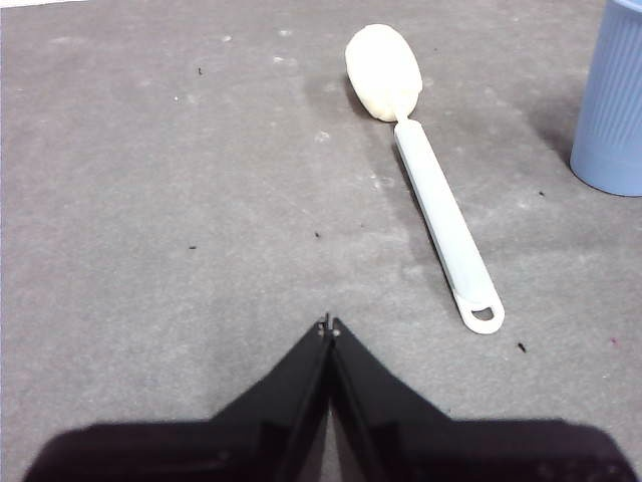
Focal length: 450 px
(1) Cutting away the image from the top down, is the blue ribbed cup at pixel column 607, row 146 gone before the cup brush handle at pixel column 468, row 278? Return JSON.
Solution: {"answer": "yes"}
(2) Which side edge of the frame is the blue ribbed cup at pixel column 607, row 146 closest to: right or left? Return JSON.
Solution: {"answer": "right"}
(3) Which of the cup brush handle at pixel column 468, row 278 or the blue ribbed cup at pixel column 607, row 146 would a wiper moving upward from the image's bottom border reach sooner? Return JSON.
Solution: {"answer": "the cup brush handle"}
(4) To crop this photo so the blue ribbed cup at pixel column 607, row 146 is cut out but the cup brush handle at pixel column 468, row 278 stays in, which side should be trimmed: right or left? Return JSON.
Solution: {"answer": "right"}
